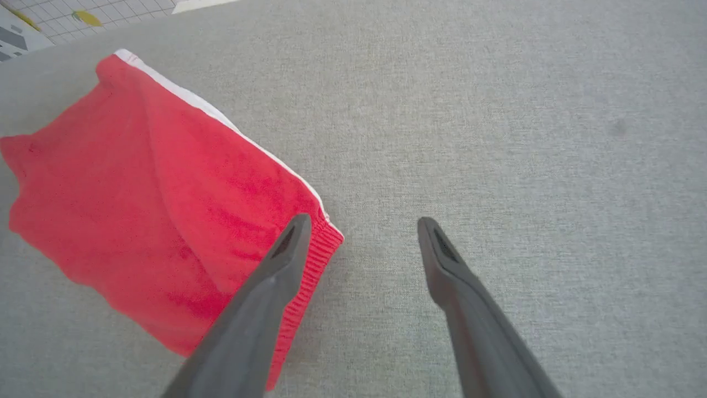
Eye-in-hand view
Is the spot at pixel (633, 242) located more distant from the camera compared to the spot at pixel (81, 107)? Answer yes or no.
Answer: no
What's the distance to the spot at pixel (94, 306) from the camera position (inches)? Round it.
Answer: 8 in
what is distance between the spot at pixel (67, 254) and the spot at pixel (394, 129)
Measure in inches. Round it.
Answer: 10 in
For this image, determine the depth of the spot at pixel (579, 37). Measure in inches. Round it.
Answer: 9 in
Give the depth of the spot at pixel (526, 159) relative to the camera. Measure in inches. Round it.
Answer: 7 in
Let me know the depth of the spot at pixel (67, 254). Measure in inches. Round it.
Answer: 8 in
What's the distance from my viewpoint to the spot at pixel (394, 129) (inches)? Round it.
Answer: 8 in
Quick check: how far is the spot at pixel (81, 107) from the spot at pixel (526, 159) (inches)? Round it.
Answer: 16 in
